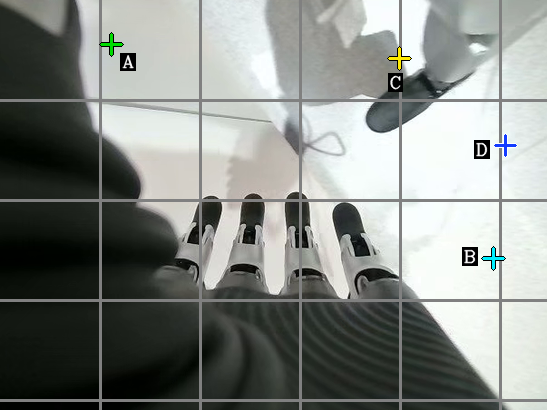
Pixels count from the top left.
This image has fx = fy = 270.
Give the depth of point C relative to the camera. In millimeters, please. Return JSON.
{"result_mm": 481}
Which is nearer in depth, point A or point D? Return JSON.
{"result": "point A"}
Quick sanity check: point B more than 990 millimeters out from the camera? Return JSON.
{"result": false}
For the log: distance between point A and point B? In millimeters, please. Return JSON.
{"result_mm": 664}
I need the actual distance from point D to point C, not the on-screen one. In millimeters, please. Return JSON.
{"result_mm": 230}
